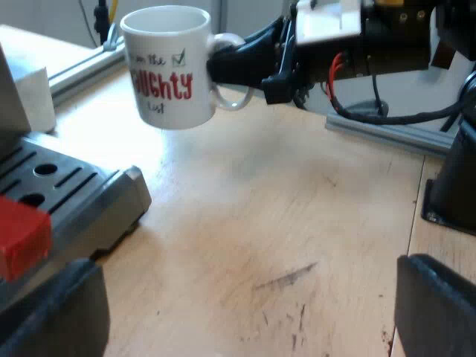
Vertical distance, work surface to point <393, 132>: 1.7 cm
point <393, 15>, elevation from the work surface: 20.3 cm
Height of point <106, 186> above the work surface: 5.7 cm
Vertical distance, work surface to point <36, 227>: 19.1 cm
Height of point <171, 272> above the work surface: 0.0 cm
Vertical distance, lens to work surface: 29.9 cm
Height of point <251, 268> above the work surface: 0.0 cm
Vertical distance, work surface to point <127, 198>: 4.3 cm
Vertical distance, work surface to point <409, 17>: 20.4 cm
